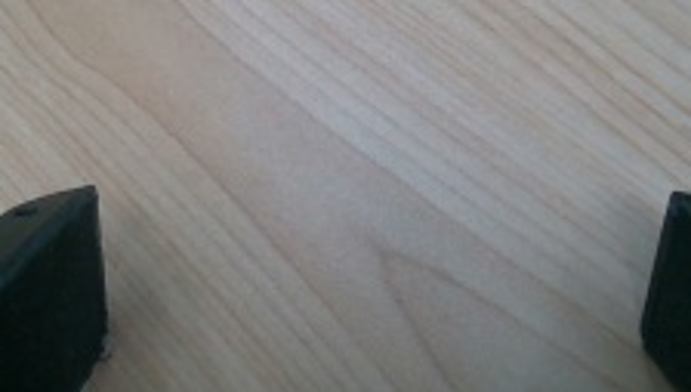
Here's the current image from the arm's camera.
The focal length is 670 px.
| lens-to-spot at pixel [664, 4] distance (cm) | 13.6 |
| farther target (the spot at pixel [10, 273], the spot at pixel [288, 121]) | spot at pixel [288, 121] |
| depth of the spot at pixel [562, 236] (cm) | 11.2 |
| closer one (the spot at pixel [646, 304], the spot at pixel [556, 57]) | spot at pixel [646, 304] |
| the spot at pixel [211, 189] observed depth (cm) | 11.3 |
